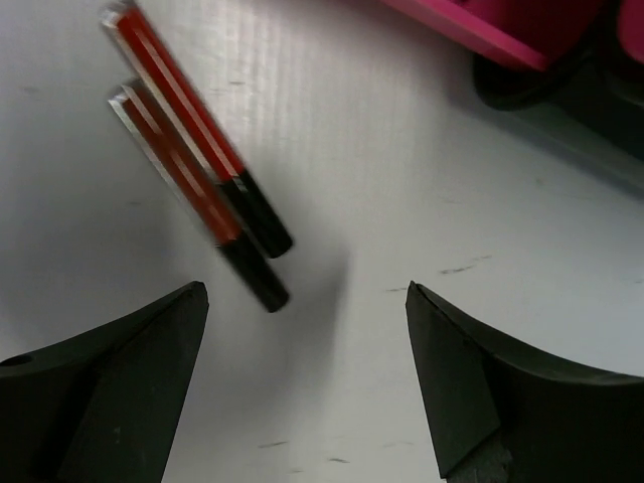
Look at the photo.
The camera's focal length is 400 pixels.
1. How far is point column 186, row 73 from me, looking through this camera (cm)? Digits only.
14.4
2. Of point column 251, row 204 and point column 375, row 282, which has the smaller depth?
point column 251, row 204
3. Tell me how far into the scene point column 551, row 314 sits, measured from the camera. Answer in cm. Digits only.
25.3
4. the depth at point column 446, row 49 (cm)? Digits only.
17.5
5. Quick one: depth of point column 130, row 286 (cm)? Digits only.
15.9
6. Point column 61, row 234 — depth (cm)? Digits only.
14.5
